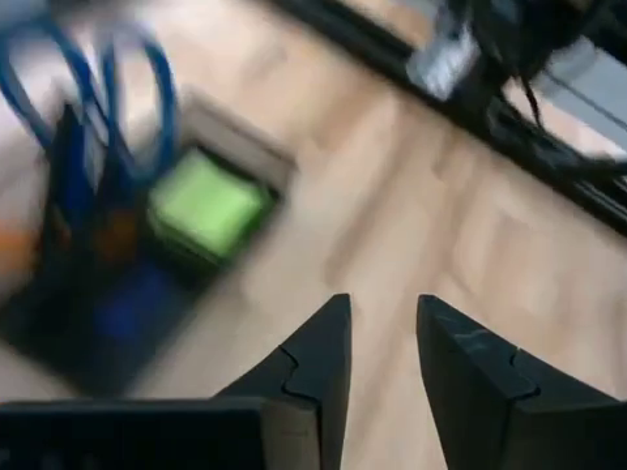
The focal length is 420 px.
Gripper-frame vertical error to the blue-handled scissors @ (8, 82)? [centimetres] up: 5.7 centimetres
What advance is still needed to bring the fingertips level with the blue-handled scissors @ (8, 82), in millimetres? about 112 millimetres
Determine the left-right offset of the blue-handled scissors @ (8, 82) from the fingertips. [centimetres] left: 16.9 centimetres
